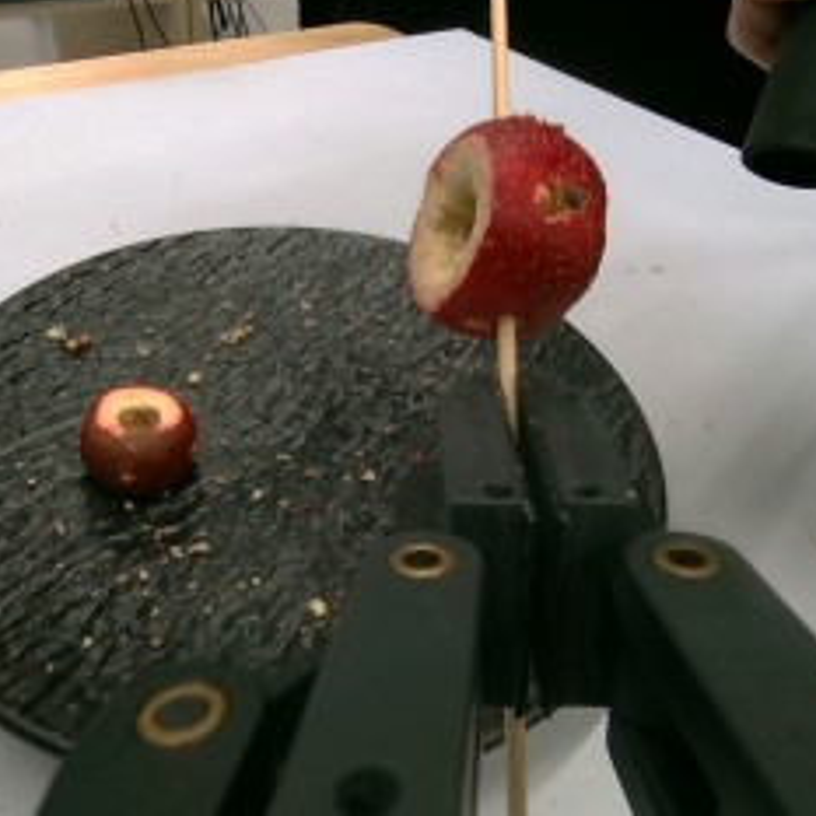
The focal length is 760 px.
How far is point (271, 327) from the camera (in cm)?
26.4
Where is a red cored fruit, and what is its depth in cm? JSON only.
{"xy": [509, 218], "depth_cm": 8.4}
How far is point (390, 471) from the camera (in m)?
0.224
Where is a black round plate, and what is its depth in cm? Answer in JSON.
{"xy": [61, 583], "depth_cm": 17.5}
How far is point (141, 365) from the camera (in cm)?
23.8
